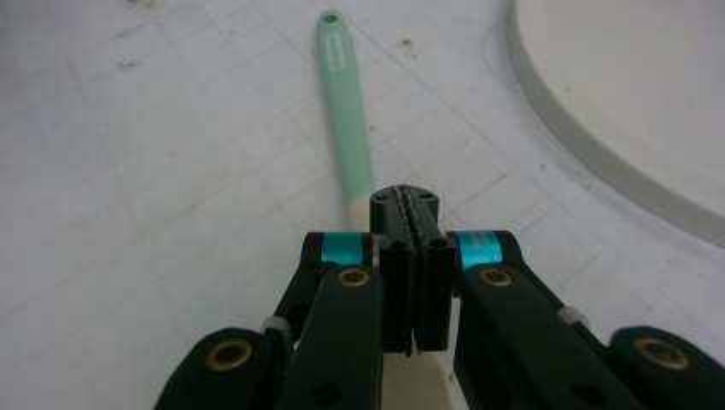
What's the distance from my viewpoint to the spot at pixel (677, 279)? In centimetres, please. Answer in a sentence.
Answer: In camera coordinates, the spot at pixel (677, 279) has a depth of 11 centimetres.
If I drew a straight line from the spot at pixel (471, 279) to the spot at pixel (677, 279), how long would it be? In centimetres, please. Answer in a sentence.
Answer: The estimated distance from the spot at pixel (677, 279) to the spot at pixel (471, 279) is 9 centimetres.
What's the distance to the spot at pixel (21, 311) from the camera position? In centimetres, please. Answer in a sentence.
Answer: From the viewpoint of this photo, the spot at pixel (21, 311) is 12 centimetres away.
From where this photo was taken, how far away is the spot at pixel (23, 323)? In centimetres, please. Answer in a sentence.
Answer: From the lens, the spot at pixel (23, 323) is about 12 centimetres away.
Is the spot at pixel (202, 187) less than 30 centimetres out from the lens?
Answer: Yes
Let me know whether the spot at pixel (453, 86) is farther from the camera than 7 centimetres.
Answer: Yes
